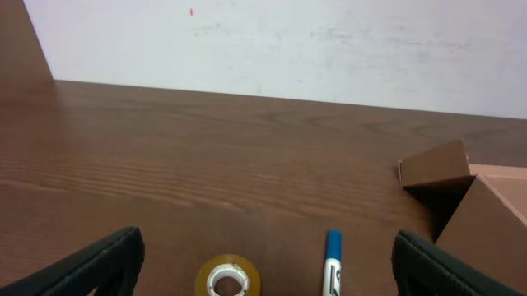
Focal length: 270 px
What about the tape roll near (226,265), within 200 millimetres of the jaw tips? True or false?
True.
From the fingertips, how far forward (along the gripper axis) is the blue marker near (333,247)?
12.6 centimetres.
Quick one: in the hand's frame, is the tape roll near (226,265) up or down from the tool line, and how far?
12.8 centimetres down.
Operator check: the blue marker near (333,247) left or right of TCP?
Right.
